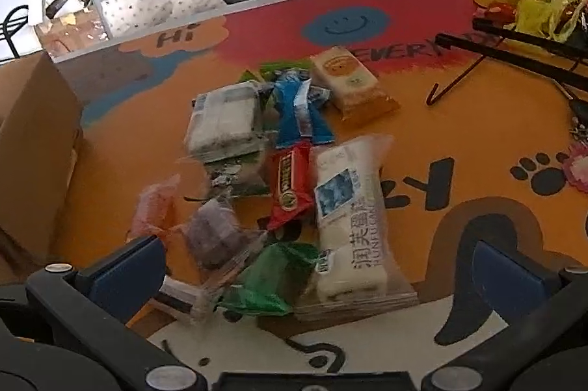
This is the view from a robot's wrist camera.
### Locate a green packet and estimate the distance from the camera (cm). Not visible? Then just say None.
(x=268, y=278), 25.3cm

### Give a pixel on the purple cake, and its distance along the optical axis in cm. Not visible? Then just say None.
(x=213, y=233), 29.2cm

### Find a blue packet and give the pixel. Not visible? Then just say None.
(x=301, y=110)

